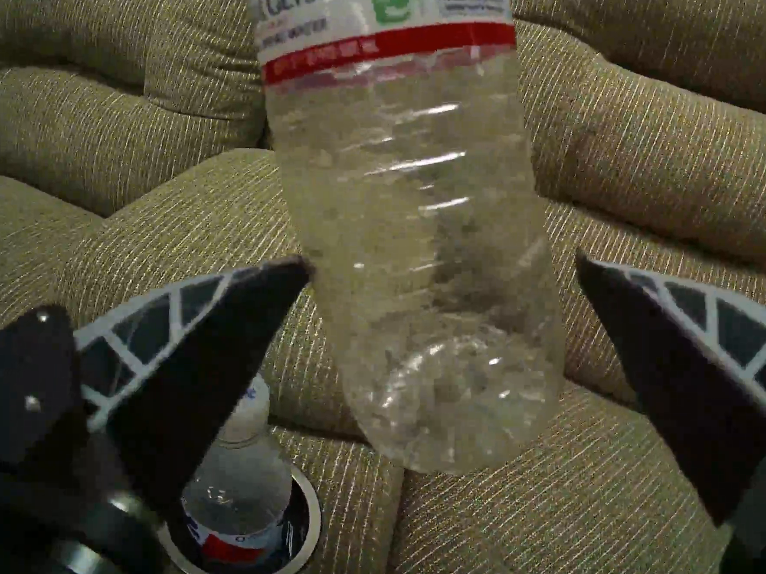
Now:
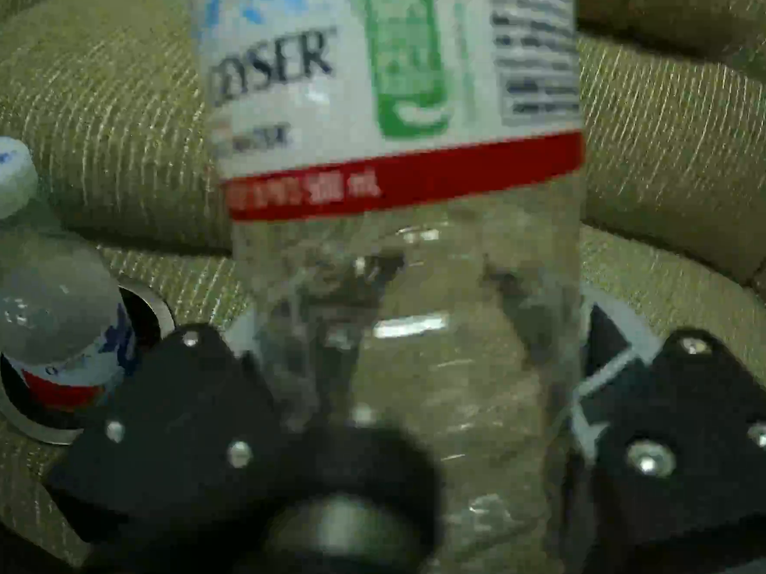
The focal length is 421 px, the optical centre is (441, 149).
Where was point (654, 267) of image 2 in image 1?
hidden
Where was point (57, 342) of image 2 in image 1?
[252, 520]
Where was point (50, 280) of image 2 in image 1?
[256, 475]
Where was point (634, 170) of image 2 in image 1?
hidden
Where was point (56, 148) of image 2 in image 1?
hidden
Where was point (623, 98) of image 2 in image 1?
hidden
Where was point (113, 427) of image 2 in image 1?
on the gripper
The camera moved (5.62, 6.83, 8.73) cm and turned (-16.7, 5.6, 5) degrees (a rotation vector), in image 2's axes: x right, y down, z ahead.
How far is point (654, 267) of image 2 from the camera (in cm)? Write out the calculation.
Match in image 1: hidden, so can't triangulate
Depth ≈ 44.3 cm
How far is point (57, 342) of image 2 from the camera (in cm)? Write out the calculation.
Match in image 1: (252, 520)
Lens distortion: too large to triangulate
Depth ≈ 15.0 cm
